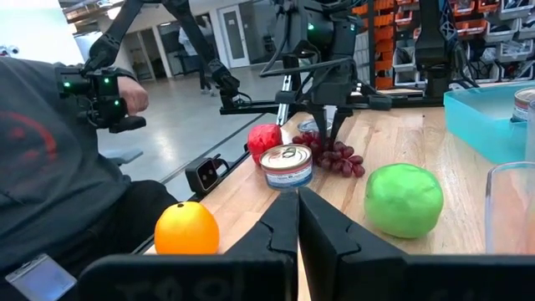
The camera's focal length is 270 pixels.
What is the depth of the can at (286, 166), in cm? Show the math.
Actual size ≈ 7.9 cm
Endpoints: (262, 169), (312, 164)
Size in pixels = √((312 − 262)² + (169 − 164)²) = 50 px
Distance = focal length × actual size / size in pixels = 270 × 7.9 / 50 = 42.7 cm
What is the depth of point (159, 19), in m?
5.203
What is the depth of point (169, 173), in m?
2.605
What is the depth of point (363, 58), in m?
2.634
